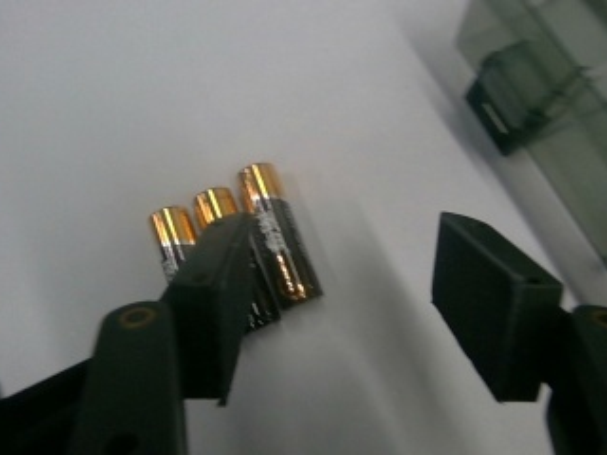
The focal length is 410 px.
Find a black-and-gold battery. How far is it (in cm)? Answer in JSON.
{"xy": [283, 260], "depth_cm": 13.0}
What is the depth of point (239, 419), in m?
0.132
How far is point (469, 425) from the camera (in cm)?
12.6
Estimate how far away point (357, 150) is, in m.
0.150
